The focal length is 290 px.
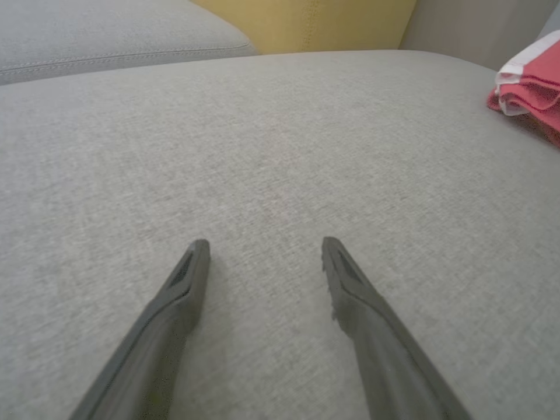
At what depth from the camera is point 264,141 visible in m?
0.17

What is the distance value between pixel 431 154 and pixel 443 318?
0.393 feet

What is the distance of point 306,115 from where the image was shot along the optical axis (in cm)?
20.0

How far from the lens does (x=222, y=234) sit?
0.11m

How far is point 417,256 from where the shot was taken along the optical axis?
12.3 cm

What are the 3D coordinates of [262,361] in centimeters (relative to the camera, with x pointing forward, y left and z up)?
(8.3, 0.5, -4.5)

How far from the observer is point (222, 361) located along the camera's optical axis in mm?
81

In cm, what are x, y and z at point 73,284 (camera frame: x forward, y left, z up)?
(8.8, 6.8, -2.5)

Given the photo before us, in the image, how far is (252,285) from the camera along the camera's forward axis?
0.326 feet

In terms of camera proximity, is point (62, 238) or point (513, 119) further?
point (513, 119)

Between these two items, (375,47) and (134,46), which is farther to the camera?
(375,47)

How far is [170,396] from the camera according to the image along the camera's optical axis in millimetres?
67

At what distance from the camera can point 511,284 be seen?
0.12 meters

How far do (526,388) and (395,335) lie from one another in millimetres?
70

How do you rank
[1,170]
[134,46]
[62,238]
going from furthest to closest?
[134,46], [1,170], [62,238]

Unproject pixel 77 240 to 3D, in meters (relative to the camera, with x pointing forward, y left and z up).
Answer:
(0.100, 0.075, -0.011)

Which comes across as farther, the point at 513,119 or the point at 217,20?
the point at 217,20

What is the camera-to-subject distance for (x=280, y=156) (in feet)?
0.52

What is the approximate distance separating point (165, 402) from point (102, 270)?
51mm

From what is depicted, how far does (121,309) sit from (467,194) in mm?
177

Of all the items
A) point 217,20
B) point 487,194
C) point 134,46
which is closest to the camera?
point 487,194

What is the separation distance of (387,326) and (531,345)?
0.08 metres
